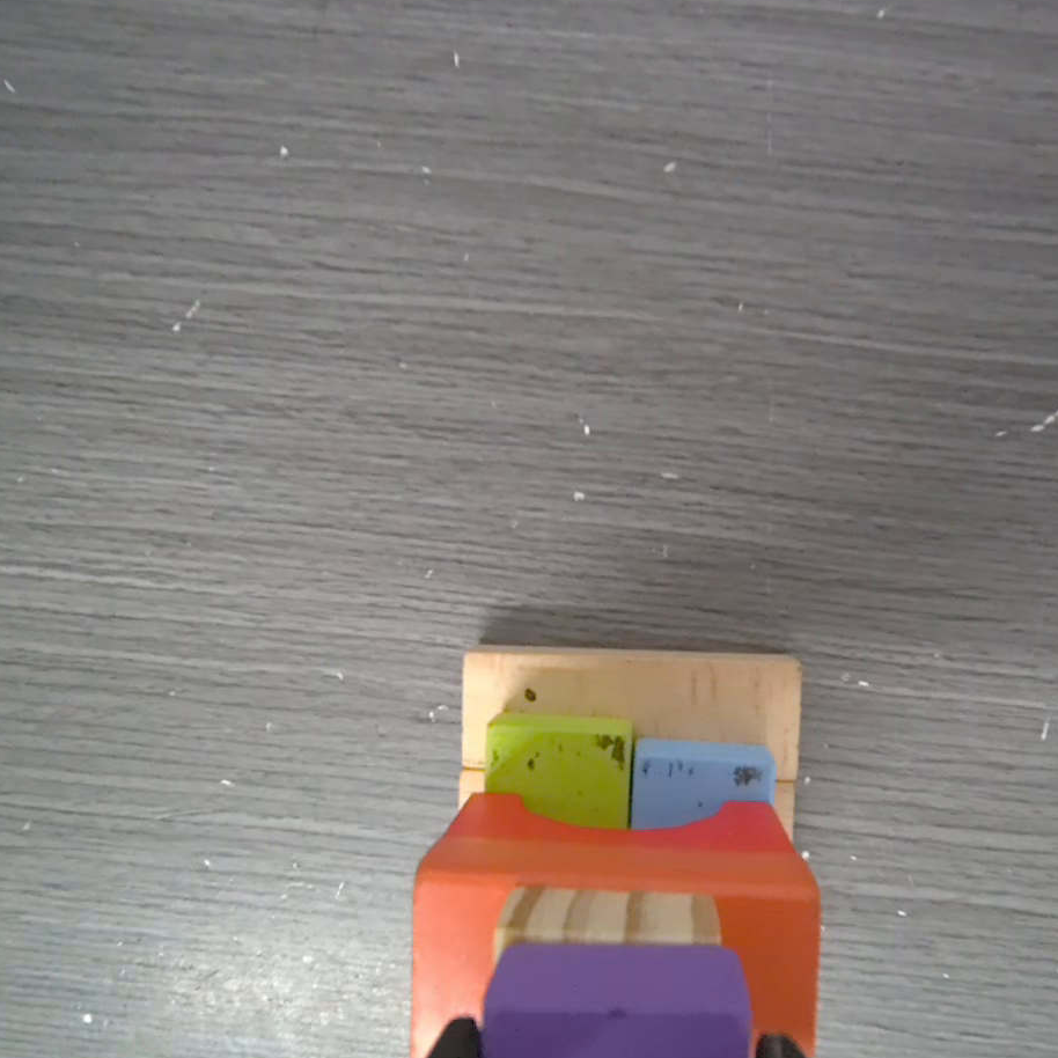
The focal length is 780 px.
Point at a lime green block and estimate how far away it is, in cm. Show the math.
Location: (560, 763)
Edge pixels: (486, 765), (629, 775)
Span in the image = sqrt((629 - 486)^2 + (775 - 765)^2) = 143 px
Real span: about 2.9 cm
Distance from the camera = focal length * real span / span in the image = 780 * 2.9 / 143 = 15.8 cm
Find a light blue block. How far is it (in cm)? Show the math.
Location: (691, 778)
Edge pixels: (633, 783), (774, 792)
Span in the image = sqrt((774 - 633)^2 + (792 - 783)^2) = 141 px
Real span: about 2.8 cm
Distance from the camera = focal length * real span / span in the image = 780 * 2.8 / 141 = 15.5 cm
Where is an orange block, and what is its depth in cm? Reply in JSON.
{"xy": [729, 860], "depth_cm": 12.3}
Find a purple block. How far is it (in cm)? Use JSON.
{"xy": [615, 1034], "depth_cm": 8.3}
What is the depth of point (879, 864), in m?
0.184
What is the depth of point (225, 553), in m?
0.187
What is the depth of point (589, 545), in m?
0.182
